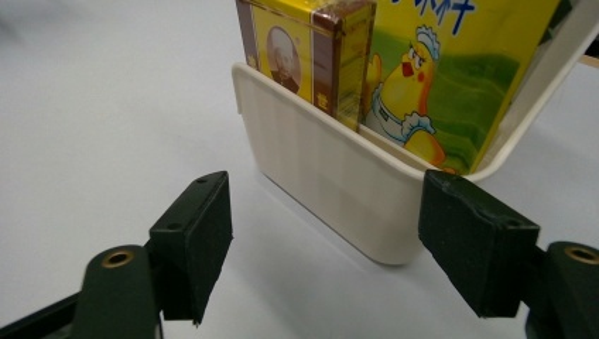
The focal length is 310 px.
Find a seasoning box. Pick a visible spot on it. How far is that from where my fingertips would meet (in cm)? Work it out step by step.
Where the fingertips would meet: at (323, 187), depth ≈ 11.2 cm
Seasoning box: at (304, 36), depth ≈ 12.2 cm
Forward = object depth - fingertip depth = 12.2 - 11.2 = 1.0 cm
Right of the fingertips ≈ -0.7 cm
Down from the fingertips ≈ -5.9 cm
Distance = √(forward² + right² + down²) = √(1.0² + (-0.7)² + (-5.9)²) = 6.0 cm
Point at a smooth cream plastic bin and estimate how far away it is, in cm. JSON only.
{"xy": [355, 181], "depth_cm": 13.3}
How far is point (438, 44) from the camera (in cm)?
11.6
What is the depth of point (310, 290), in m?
0.169
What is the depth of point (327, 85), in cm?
12.9
